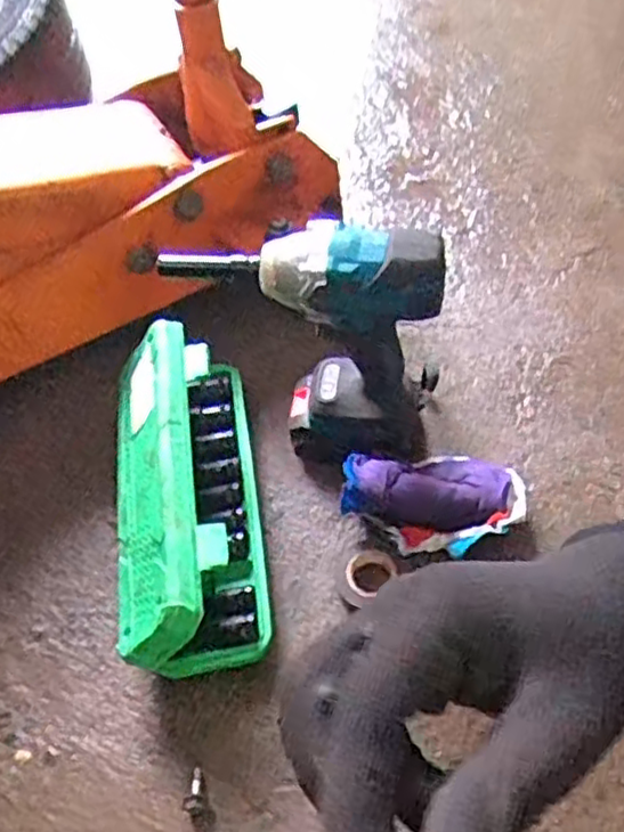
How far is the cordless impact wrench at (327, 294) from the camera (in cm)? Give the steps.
Edge pixels: (155, 268), (446, 268)
Actual span parallel to the image plane ≈ 23.7 cm
Span in pixels = 446 - 155 = 291 px
Focal length ≈ 770 px
Depth = focal length × actual span / span in pixels = 770 × 23.7 / 291 = 62.7 cm
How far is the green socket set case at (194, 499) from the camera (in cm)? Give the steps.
Edge pixels: (178, 320), (176, 680)
Actual span parallel to the image plane ≈ 29.5 cm
Span in pixels = √((178 - 176)² + (680 - 320)²) = 360 px
Depth = focal length × actual span / span in pixels = 770 × 29.5 / 360 = 63.1 cm
